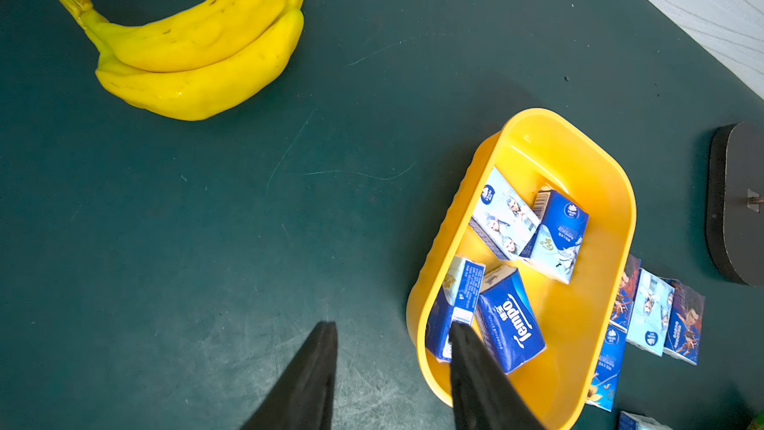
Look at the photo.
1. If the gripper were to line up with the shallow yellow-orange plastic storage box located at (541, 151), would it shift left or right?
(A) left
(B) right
B
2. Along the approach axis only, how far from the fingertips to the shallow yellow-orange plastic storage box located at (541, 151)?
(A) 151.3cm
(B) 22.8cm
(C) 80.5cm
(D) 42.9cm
B
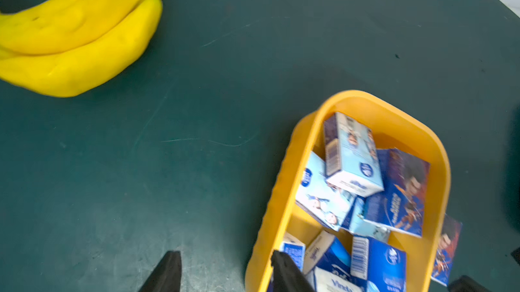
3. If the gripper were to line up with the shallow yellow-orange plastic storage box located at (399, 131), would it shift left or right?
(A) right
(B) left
A
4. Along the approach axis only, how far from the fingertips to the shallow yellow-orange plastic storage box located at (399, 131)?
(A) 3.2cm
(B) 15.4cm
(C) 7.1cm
B
